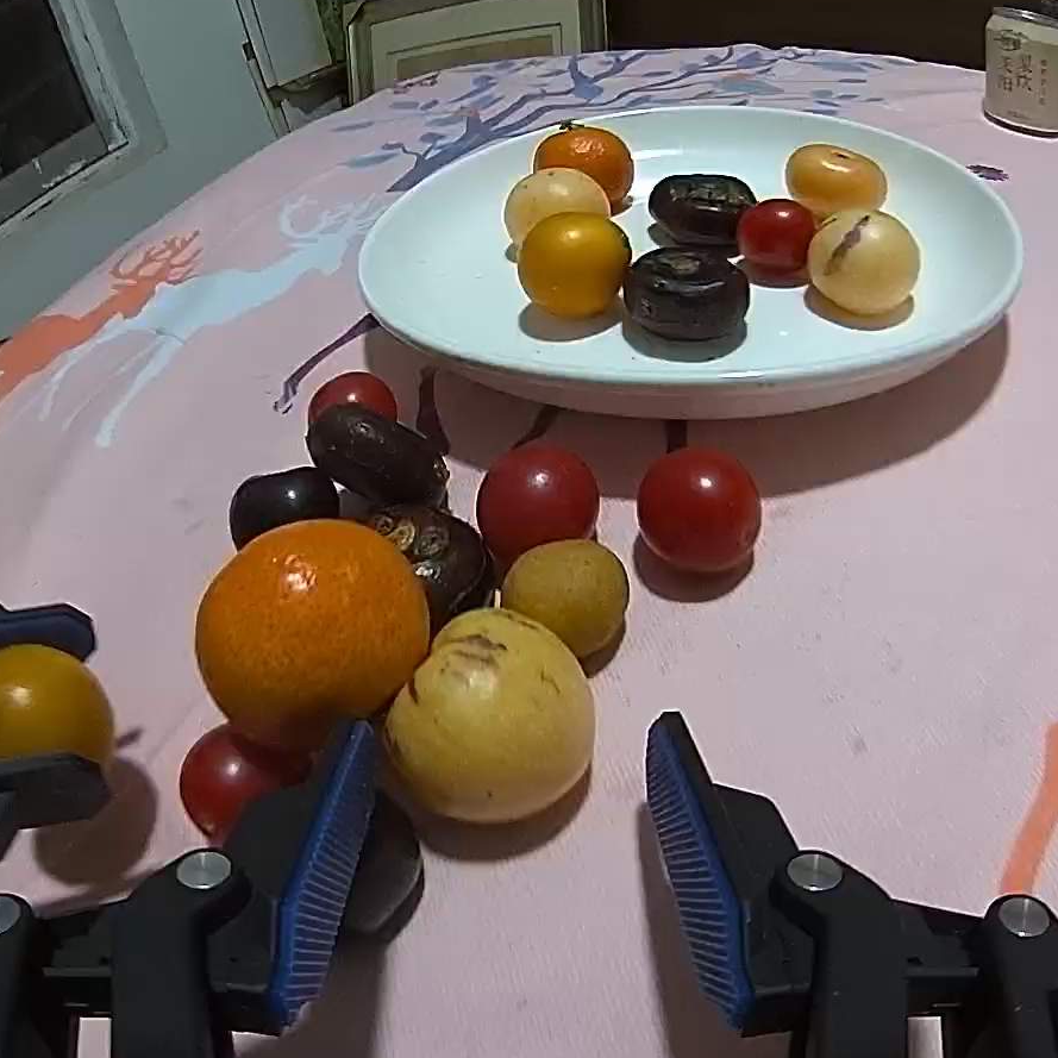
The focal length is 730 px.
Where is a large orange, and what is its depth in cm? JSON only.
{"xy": [313, 630], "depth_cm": 12.2}
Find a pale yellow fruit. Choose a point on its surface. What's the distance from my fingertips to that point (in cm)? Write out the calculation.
Where the fingertips would meet: pixel (520, 749), depth: about 12.9 cm
Pale yellow fruit: pixel (492, 731), depth: about 12.3 cm
Forward = object depth - fingertip depth = 12.3 - 12.9 = -0.6 cm
Right of the fingertips: about -0.5 cm
Down from the fingertips: about -0.5 cm
Straight-line distance = sqrt(forward^2 + right^2 + down^2) = sqrt((-0.6)^2 + (-0.5)^2 + (-0.5)^2) = 0.9 cm
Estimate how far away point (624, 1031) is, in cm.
10.8
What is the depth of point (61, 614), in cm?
14.5
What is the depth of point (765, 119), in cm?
31.5
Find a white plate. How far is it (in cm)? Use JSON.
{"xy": [962, 261], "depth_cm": 22.3}
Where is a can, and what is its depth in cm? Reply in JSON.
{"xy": [1024, 67], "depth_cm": 33.0}
